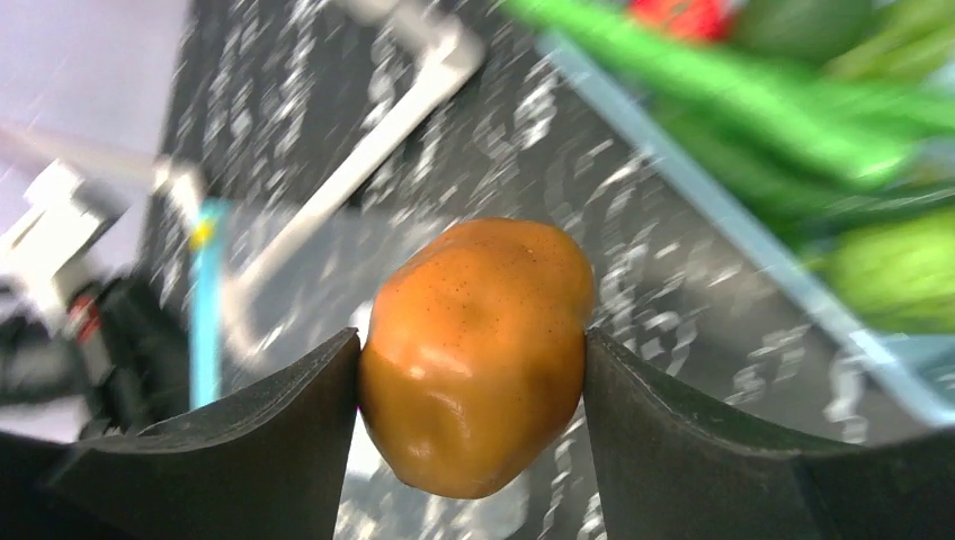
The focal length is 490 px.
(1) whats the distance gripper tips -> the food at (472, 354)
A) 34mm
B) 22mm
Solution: A
